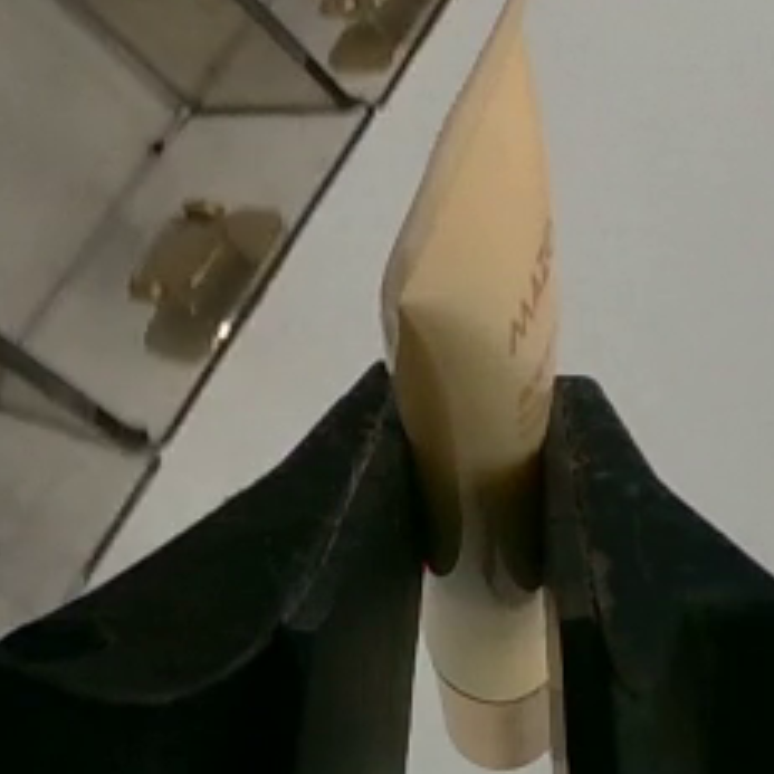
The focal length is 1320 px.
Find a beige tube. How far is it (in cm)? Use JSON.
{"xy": [470, 273], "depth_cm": 10.5}
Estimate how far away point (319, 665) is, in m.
0.075
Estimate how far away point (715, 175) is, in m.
0.465
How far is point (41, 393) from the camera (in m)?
0.252
